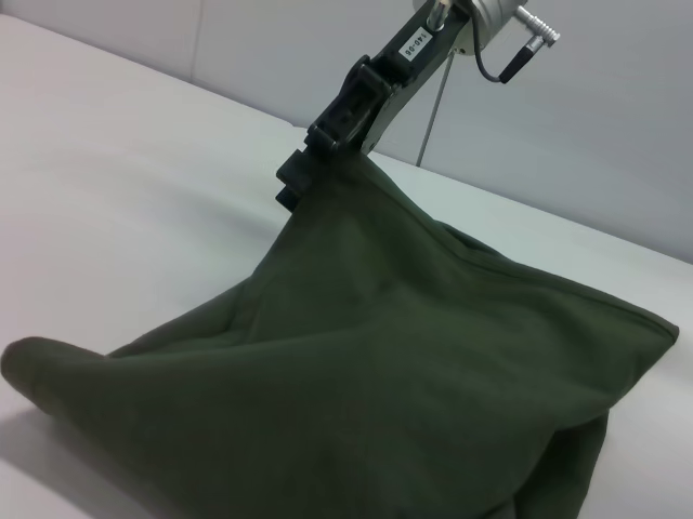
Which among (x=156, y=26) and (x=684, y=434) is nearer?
(x=684, y=434)

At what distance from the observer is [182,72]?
3.239ft

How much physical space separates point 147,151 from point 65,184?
13.9 centimetres

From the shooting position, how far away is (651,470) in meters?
0.368

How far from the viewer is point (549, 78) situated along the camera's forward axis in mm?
783

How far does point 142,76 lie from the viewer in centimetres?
93.8

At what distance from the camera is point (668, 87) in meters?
0.741

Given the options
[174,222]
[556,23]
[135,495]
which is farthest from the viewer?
[556,23]

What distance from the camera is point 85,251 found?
0.425m

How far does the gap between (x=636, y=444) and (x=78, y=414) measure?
305mm

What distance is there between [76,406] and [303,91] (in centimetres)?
71.7

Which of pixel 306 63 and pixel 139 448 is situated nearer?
pixel 139 448

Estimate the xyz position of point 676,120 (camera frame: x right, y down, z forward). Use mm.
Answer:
(379, -162, 749)

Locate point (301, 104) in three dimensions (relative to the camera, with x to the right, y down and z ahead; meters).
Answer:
(-0.052, -0.224, 0.923)

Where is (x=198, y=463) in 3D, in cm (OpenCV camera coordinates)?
(-5.6, 8.0, 26.5)

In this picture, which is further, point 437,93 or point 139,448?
point 437,93

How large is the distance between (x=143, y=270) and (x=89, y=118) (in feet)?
1.148

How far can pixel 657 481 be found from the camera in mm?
360

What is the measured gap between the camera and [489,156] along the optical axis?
33.06 inches

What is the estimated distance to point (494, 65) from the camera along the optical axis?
0.802 m

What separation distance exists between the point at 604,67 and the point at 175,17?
59.0 centimetres

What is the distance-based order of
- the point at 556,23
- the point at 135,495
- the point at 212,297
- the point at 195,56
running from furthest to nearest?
the point at 195,56 → the point at 556,23 → the point at 212,297 → the point at 135,495

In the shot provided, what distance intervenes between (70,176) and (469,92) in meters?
0.497
